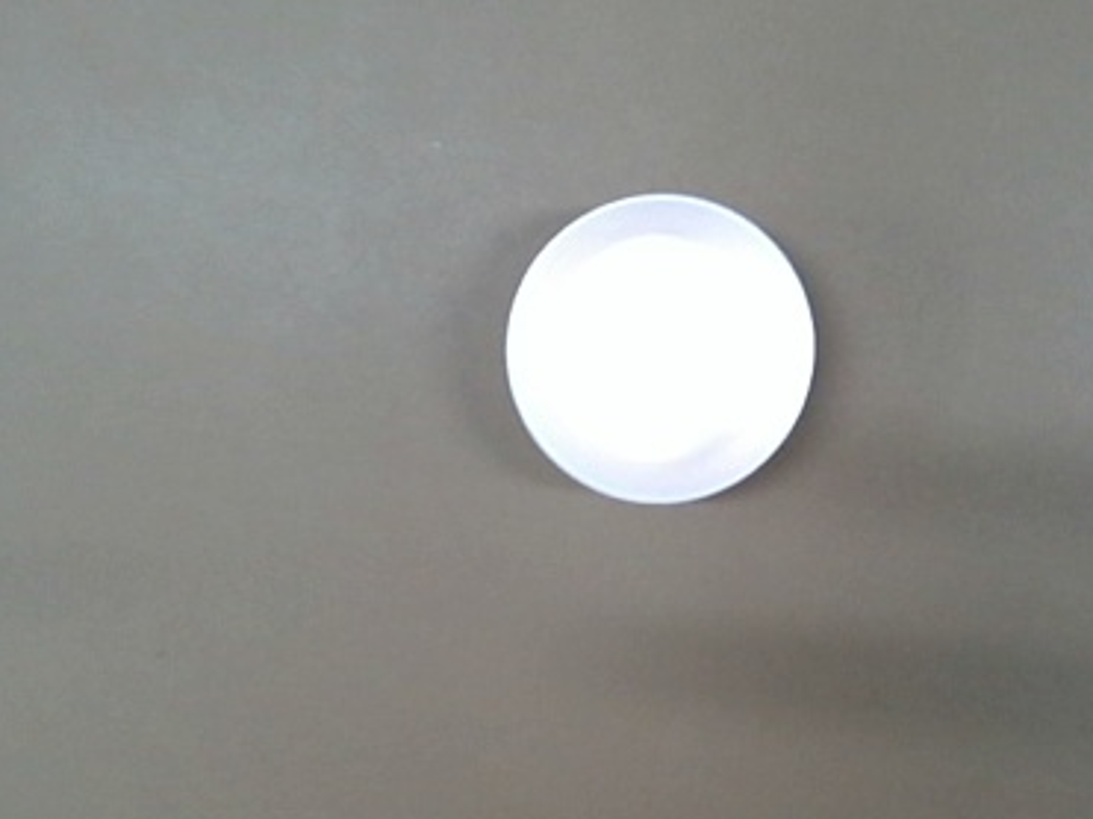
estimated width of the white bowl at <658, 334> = 12 cm
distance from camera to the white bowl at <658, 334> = 49 cm
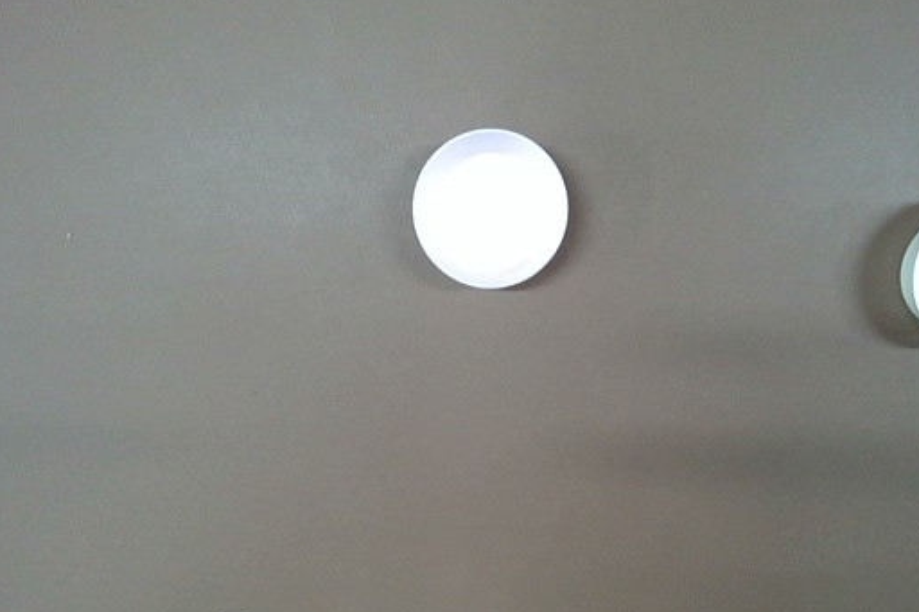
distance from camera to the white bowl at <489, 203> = 57 cm
